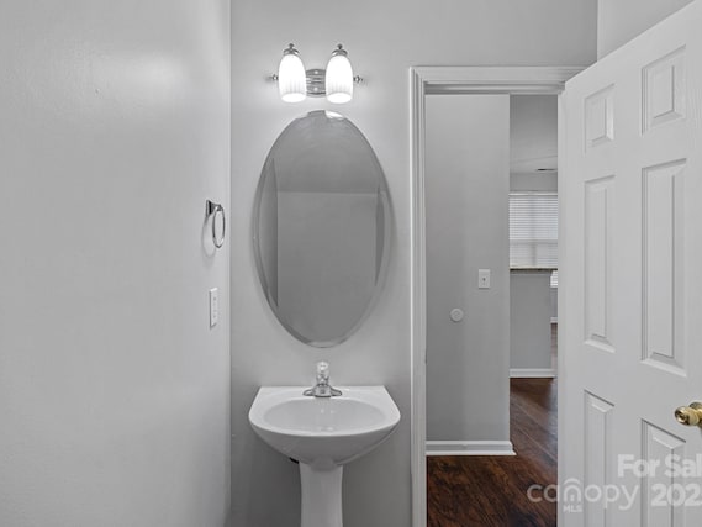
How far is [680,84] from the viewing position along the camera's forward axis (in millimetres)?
1379

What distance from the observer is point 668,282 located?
1409 mm

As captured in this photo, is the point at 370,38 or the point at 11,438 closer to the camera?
the point at 11,438

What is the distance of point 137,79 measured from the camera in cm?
94

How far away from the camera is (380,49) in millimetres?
2006

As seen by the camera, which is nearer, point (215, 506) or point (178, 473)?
point (178, 473)

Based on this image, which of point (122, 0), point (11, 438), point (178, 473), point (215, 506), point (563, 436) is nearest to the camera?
point (11, 438)

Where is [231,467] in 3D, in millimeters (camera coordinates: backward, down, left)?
(-2009, 806, 474)

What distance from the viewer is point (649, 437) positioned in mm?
1502

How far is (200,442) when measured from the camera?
4.92 ft

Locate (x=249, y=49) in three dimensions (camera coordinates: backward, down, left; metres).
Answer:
(-2.00, -0.84, 0.40)

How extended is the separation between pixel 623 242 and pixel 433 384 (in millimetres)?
1747

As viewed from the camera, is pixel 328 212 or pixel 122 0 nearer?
pixel 122 0

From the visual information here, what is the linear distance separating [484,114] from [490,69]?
1.16 m

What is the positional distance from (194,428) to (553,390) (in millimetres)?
4099

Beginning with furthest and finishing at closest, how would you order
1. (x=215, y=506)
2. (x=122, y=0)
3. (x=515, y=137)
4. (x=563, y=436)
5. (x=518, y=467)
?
(x=515, y=137), (x=518, y=467), (x=563, y=436), (x=215, y=506), (x=122, y=0)

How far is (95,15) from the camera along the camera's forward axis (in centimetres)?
77

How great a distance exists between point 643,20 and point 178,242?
1700 millimetres

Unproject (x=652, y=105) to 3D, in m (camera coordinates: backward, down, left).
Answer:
(-1.49, -0.46, -0.88)

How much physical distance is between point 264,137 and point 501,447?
7.78ft

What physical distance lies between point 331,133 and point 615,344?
4.20 feet

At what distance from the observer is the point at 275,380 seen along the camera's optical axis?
202 cm

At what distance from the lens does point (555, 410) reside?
13.5 feet
